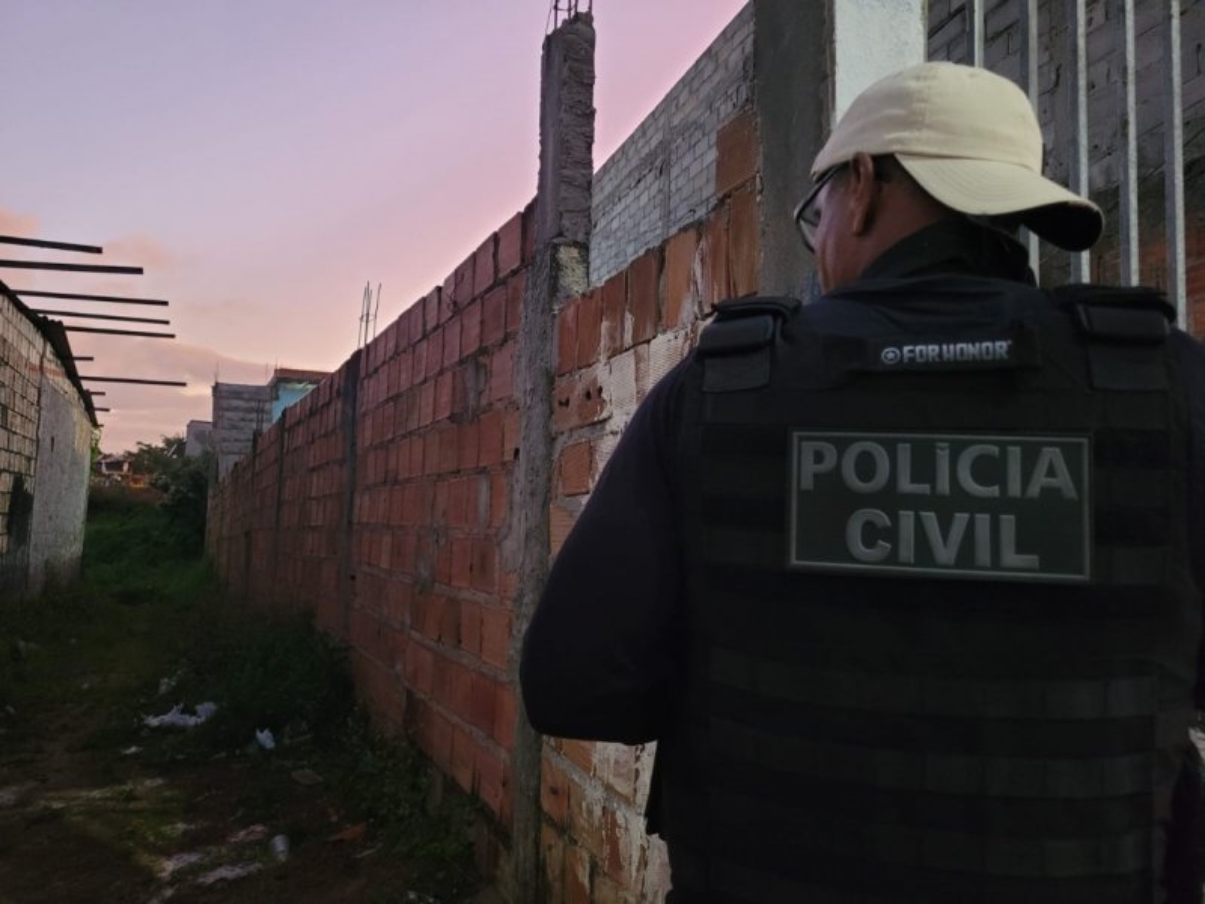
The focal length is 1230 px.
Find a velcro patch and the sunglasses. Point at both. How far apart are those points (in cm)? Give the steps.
Velcro patch: pixel (942, 506), depth ≈ 96.4 cm
Sunglasses: pixel (812, 196), depth ≈ 117.8 cm
Offset across the image ≈ 29.6 cm
Depth offset = 117.8 − 96.4 = 21.4 cm
Straight-line distance = √(offset across the image² + depth offset²) = √(29.6² + 21.4²) = 36.5 cm
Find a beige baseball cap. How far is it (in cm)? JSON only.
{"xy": [963, 148], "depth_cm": 108.5}
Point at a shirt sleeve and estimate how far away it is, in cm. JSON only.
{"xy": [613, 595], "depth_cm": 104.0}
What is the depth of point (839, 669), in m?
0.981
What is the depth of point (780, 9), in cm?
161.0
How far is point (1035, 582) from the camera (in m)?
0.948
